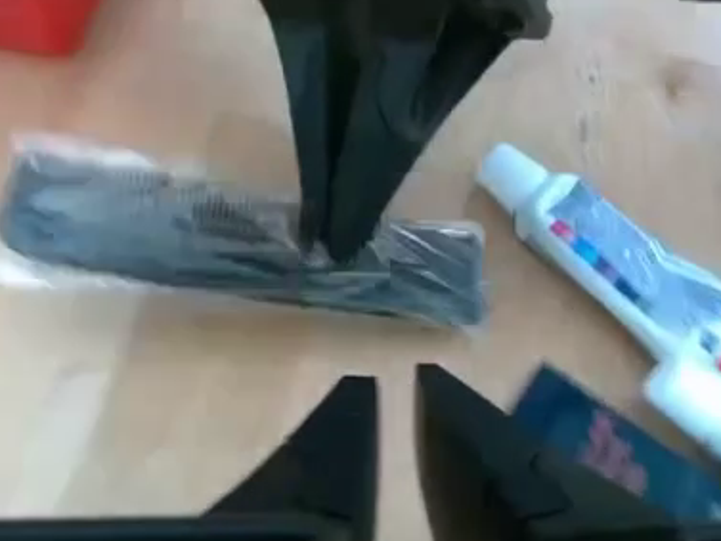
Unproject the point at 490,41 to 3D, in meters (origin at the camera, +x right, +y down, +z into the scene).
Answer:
(0.030, -0.054, 0.147)

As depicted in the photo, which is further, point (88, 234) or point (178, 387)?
point (178, 387)

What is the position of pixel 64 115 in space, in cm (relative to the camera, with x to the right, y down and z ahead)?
(-10.0, -5.2, 20.5)

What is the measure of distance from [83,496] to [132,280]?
57 mm

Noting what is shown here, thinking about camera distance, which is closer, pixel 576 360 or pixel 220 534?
pixel 220 534

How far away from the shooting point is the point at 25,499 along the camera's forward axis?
147 millimetres

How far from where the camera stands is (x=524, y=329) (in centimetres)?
18.7

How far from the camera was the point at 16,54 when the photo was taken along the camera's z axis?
21.5 cm

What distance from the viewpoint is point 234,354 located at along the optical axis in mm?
172

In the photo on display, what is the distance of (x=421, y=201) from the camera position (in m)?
0.206

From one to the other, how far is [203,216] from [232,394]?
51 mm

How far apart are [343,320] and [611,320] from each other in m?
0.083

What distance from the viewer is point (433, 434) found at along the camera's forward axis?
90 millimetres

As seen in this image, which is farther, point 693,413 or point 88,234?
point 693,413

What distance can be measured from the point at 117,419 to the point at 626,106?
209 millimetres

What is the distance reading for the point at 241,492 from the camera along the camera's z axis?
6.3cm

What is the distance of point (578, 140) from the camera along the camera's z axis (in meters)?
0.228
